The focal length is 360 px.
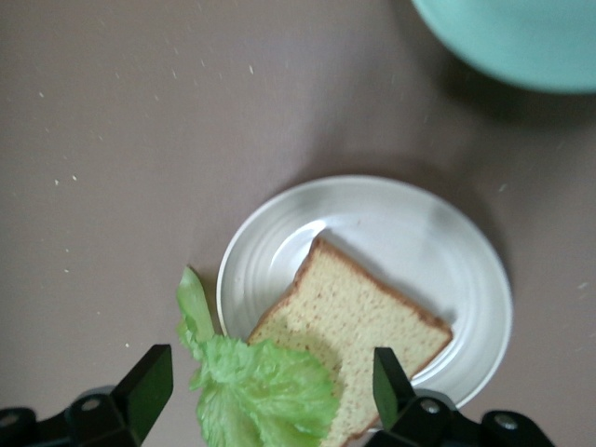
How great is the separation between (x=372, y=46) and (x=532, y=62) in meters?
0.086

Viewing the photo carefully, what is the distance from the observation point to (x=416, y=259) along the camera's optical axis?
24.6 centimetres

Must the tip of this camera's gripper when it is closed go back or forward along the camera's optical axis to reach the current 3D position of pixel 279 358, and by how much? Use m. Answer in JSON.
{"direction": "forward", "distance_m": 0.082}

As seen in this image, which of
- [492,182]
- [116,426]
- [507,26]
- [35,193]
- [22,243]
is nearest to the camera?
[116,426]

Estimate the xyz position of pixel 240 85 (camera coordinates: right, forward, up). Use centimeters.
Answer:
(-4.0, 24.0, 9.3)

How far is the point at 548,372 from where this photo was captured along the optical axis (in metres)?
0.257

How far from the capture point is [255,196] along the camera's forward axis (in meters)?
0.263

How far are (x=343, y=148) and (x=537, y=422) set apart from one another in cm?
25.4

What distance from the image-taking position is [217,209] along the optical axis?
0.274 meters

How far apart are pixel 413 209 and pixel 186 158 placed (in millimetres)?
165

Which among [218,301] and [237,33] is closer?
[237,33]

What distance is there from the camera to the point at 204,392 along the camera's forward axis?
0.275 m

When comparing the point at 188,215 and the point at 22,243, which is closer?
the point at 188,215

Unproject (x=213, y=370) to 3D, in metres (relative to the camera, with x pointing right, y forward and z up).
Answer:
(-0.058, 0.242, -0.098)

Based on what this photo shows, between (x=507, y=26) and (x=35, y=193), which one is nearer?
(x=507, y=26)

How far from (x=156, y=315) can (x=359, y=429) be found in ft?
0.639

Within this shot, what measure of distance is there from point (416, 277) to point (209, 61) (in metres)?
0.203

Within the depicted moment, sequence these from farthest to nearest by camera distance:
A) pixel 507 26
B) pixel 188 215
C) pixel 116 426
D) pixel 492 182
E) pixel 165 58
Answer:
pixel 188 215, pixel 165 58, pixel 492 182, pixel 507 26, pixel 116 426

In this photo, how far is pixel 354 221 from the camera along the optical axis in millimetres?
245

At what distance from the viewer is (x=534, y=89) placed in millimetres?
203

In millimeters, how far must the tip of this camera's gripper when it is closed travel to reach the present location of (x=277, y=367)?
90

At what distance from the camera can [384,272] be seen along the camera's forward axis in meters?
0.254

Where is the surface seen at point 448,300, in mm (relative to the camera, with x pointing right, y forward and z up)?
(103, 251, -52)

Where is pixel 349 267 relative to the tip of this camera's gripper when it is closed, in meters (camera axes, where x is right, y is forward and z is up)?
(0.044, 0.078, 0.031)

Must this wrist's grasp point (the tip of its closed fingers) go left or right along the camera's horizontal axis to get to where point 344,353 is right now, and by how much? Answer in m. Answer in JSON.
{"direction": "right", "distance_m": 0.041}

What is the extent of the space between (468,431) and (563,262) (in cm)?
18.1

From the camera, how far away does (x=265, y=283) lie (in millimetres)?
274
